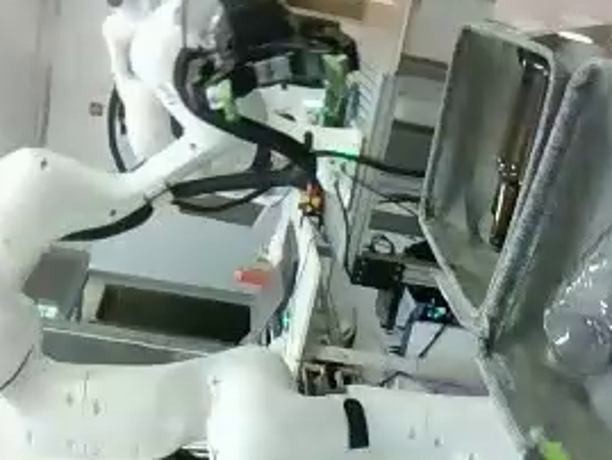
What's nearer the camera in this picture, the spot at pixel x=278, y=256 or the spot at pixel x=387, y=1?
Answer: The spot at pixel x=387, y=1.
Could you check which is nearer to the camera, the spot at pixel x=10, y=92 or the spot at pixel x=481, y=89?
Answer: The spot at pixel x=481, y=89.
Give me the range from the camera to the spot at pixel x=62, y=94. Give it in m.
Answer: Around 5.0 meters.
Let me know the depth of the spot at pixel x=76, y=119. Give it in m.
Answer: Around 5.1 meters.
